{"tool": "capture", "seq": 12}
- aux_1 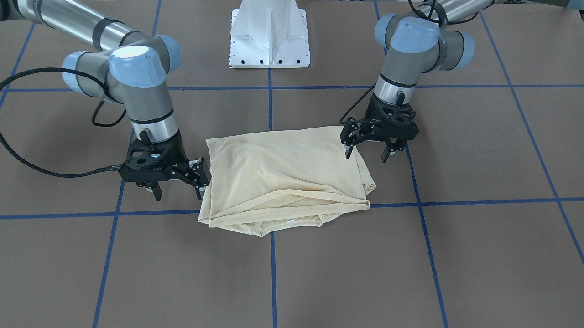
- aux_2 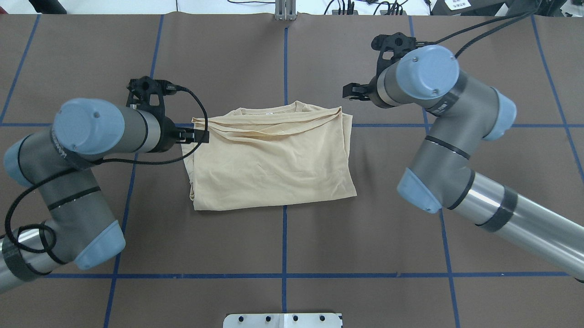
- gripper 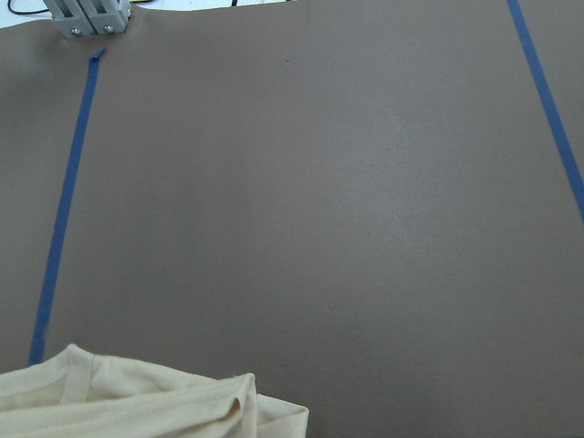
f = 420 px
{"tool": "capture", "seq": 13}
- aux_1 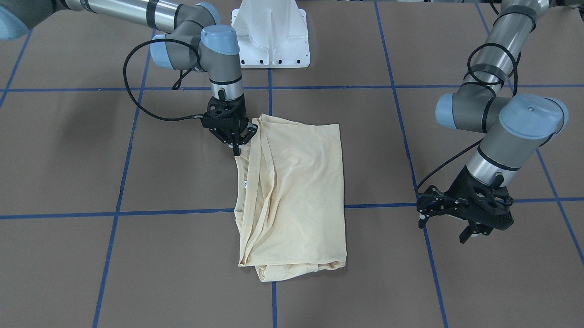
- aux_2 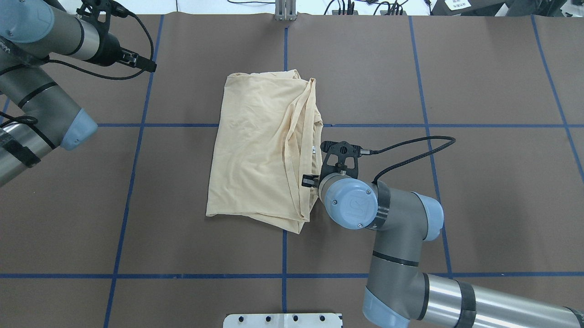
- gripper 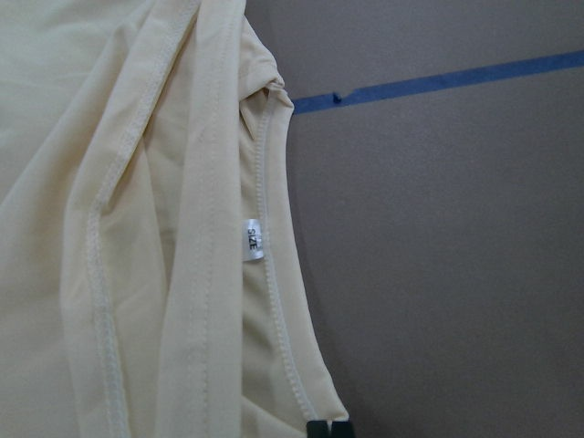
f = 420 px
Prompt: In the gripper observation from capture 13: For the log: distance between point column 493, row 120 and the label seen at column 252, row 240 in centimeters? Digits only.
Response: 13.8

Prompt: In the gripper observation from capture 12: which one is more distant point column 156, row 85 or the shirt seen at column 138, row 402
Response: point column 156, row 85

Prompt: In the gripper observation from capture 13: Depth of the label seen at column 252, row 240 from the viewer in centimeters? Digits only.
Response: 19.4

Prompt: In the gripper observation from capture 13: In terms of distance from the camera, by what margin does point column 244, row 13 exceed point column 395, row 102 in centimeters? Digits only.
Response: 3.9

